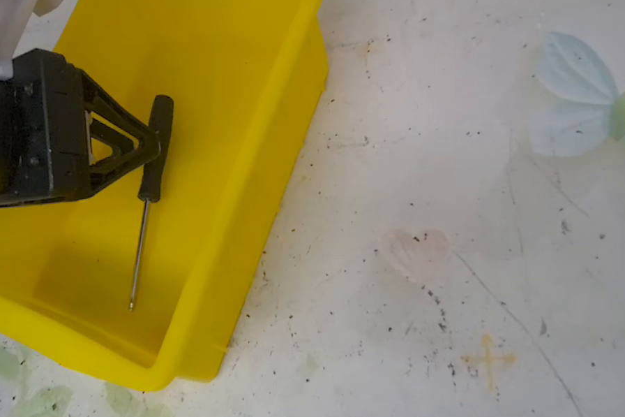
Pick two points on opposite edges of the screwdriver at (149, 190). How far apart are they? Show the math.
Physical span ≈ 15.0 cm
Opposite edges: (131, 311), (165, 95)
Span in the image = √((165 - 131)² + (311 - 95)²) = 219 px
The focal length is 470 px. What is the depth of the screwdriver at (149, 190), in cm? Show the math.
Depth = focal length × physical span / span in the image = 470 × 15.0 / 219 = 32.2 cm
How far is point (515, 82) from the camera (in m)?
0.30
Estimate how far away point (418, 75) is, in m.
0.32
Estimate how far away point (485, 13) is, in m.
0.32
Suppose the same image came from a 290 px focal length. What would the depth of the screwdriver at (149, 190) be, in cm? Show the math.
Depth = focal length × physical span / span in the image = 290 × 15.0 / 219 = 19.9 cm
